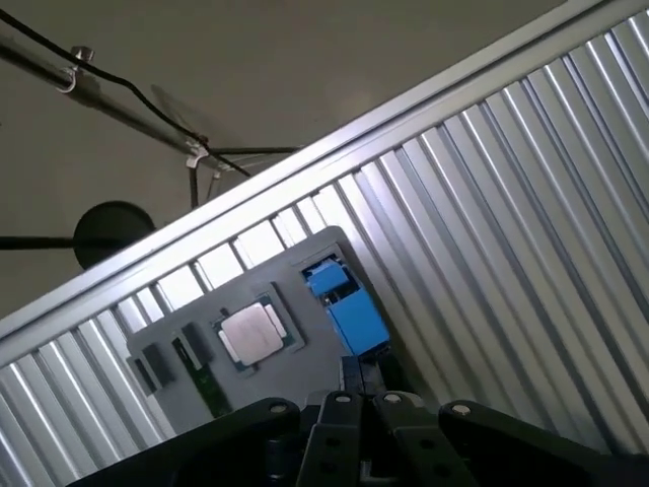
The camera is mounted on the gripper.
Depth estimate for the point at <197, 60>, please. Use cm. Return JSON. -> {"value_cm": 113.9}
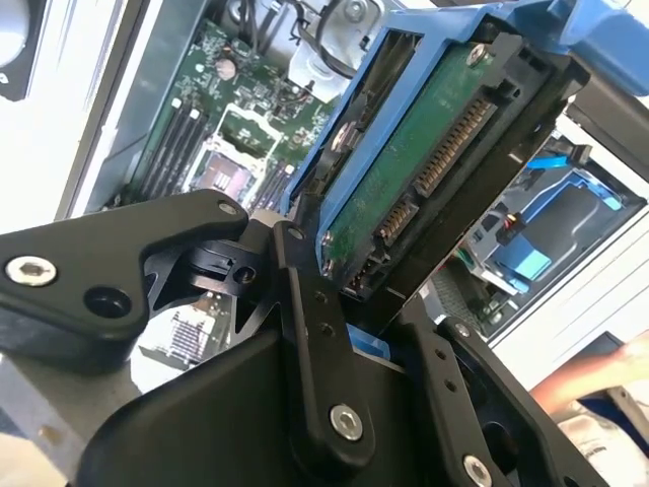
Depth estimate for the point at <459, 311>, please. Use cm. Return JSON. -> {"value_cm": 41.0}
